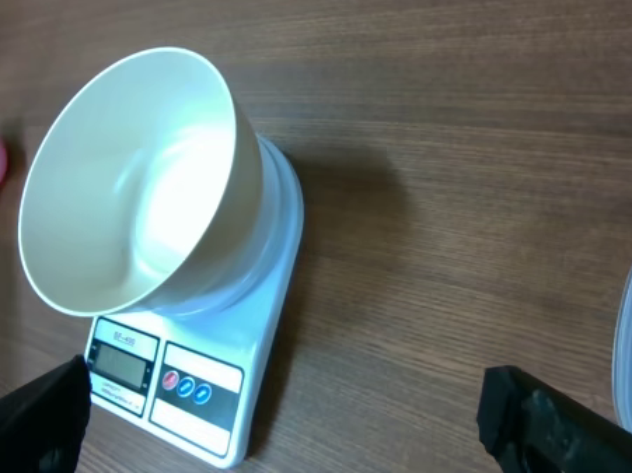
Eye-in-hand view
claw tip to the scale at 177,358 distance (inches): 9.0
tool tip to the display at 118,363 along axis (inches): 7.2
left or right the display at 118,363: left
